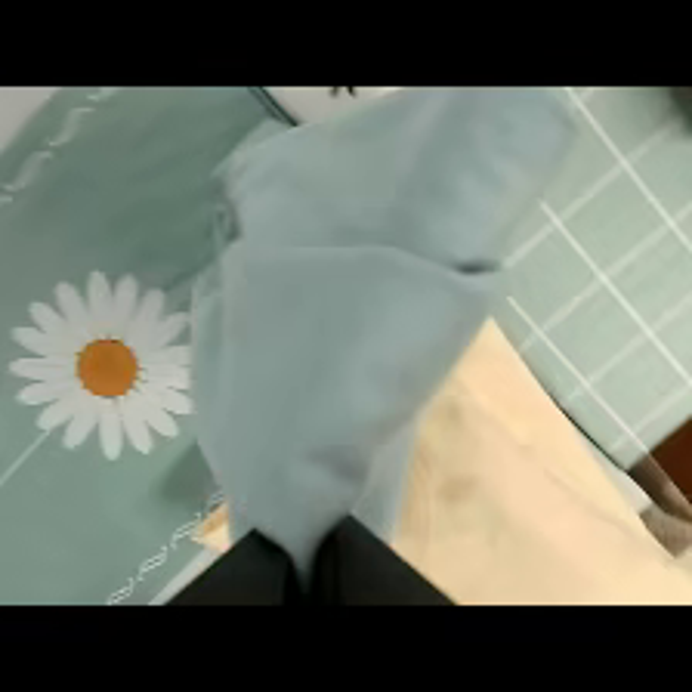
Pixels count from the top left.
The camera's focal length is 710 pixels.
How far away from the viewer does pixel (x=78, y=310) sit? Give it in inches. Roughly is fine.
About 18 in from the camera.
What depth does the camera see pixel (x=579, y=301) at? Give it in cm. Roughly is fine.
It's about 47 cm away.
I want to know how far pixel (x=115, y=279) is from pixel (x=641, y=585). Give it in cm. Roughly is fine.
Around 43 cm, point to point.
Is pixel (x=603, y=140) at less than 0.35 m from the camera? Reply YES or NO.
NO
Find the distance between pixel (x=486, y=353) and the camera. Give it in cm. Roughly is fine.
The camera is 46 cm from pixel (x=486, y=353).
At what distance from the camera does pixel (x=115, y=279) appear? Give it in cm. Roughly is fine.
Approximately 45 cm.
